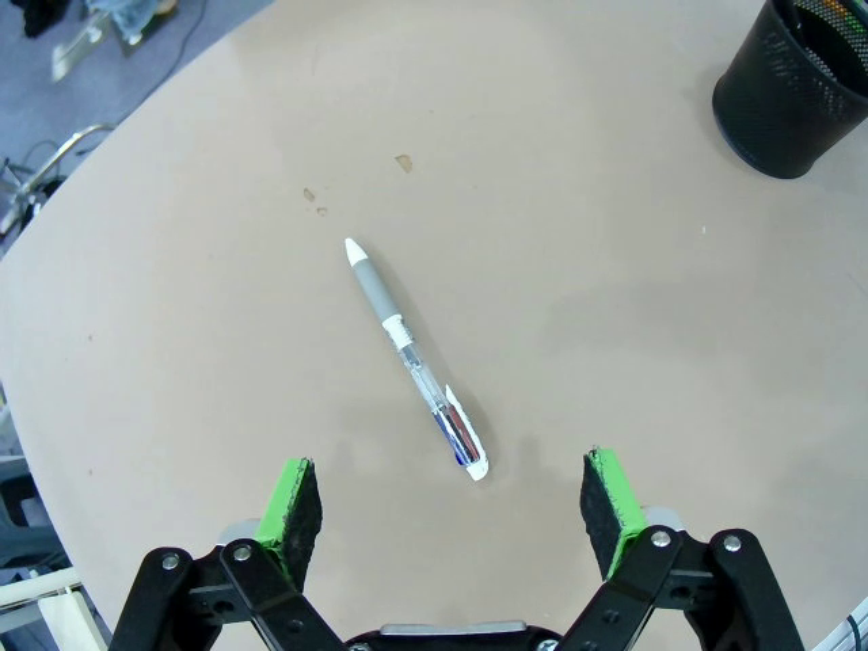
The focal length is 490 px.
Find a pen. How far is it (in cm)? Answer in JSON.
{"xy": [444, 406], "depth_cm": 23.8}
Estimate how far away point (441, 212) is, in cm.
25.6
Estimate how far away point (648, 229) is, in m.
0.239
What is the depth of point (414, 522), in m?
0.240
